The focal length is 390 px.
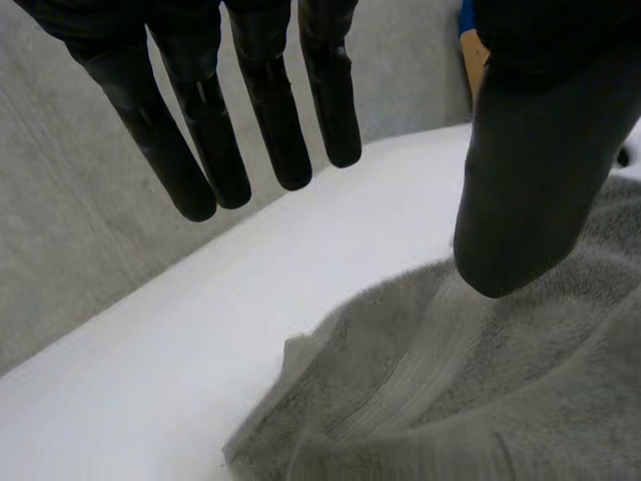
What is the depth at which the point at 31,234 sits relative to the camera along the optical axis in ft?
1.866

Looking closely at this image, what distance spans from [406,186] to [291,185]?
46.7 centimetres

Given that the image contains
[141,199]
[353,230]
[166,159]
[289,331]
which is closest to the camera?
[166,159]

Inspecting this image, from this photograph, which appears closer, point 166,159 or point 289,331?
point 166,159

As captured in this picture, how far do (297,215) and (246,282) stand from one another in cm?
20.7

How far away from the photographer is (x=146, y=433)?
31.0 centimetres

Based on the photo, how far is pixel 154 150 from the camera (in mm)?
110

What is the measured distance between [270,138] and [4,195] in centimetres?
59.3

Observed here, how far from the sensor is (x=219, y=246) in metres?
0.702

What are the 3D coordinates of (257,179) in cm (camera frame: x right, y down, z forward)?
(-13.2, -13.3, 82.0)

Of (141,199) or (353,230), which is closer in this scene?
(353,230)

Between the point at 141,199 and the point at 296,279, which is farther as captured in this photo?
the point at 141,199

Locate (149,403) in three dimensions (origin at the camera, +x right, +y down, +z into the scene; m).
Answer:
(-0.152, 0.142, 0.346)

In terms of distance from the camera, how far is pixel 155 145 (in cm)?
10.9

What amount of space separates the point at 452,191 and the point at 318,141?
0.485m

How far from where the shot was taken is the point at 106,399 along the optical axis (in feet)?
1.246

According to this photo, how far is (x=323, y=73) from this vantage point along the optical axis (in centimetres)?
12.8

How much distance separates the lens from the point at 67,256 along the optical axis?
599 millimetres

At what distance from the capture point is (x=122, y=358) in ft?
1.463

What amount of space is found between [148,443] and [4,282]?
0.416 metres

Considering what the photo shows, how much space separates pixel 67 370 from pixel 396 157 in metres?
0.631

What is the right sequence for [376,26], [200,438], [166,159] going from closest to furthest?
[166,159], [200,438], [376,26]

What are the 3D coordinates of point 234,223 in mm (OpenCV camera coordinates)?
(-173, -40, 787)
